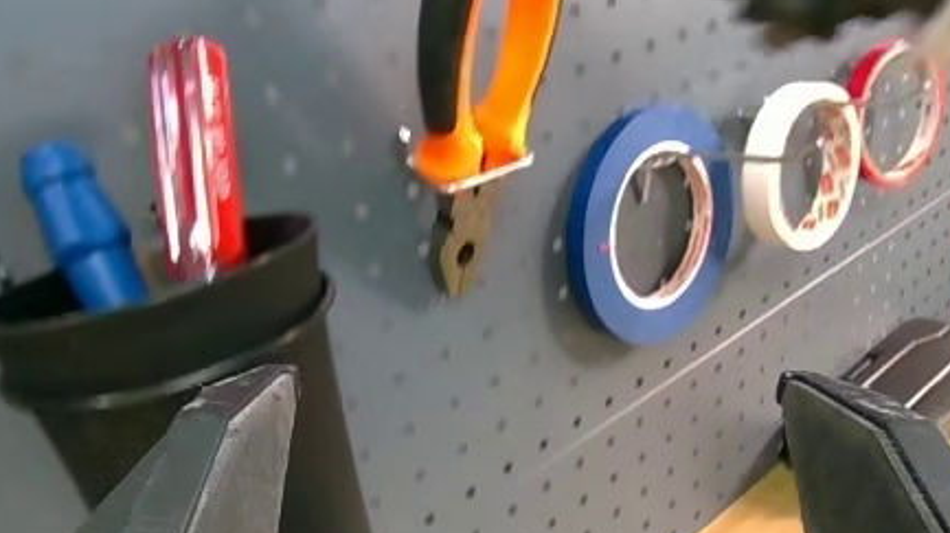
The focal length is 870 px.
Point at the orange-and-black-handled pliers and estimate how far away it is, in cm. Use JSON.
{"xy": [470, 143], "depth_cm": 30.3}
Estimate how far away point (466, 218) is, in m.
0.332
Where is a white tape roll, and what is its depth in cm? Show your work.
Pixel: (841, 137)
Endpoints: (789, 247), (813, 82)
Size in pixels = sqrt((813 - 789)^2 + (247 - 82)^2) = 167 px
Actual size ≈ 8.6 cm
Depth = focal length * actual size / size in pixels = 870 * 8.6 / 167 = 44.8 cm
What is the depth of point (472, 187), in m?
0.326
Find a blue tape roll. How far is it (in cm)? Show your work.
Pixel: (641, 319)
Endpoints: (617, 337), (685, 108)
Size in pixels = sqrt((685 - 617)^2 + (337 - 108)^2) = 239 px
Actual size ≈ 11.6 cm
Depth = focal length * actual size / size in pixels = 870 * 11.6 / 239 = 42.2 cm
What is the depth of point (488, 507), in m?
0.411
